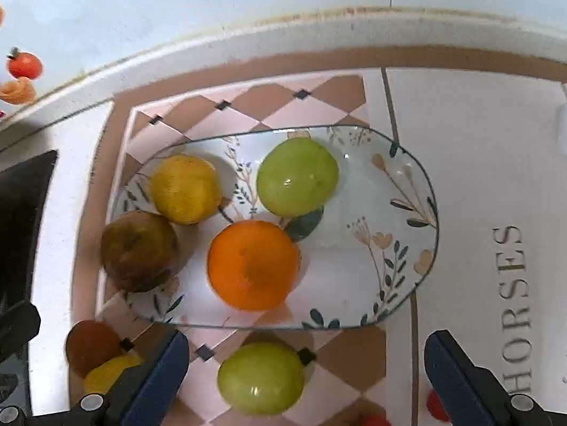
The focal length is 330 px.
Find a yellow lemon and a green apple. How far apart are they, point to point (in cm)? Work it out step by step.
Yellow lemon: pixel (186, 189), depth ≈ 22.9 cm
Green apple: pixel (298, 177), depth ≈ 21.9 cm
Gap across the image ≈ 8.3 cm
Depth gap = 22.9 - 21.9 = 1.0 cm
Total distance = √(gap across the image² + depth gap²) = √(8.3² + 1.0²) = 8.4 cm
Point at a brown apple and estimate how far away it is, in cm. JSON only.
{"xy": [140, 251], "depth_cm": 21.6}
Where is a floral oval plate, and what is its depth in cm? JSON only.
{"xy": [393, 212], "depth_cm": 24.8}
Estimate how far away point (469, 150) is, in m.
0.263
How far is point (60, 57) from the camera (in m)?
0.271
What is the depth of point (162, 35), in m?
0.285
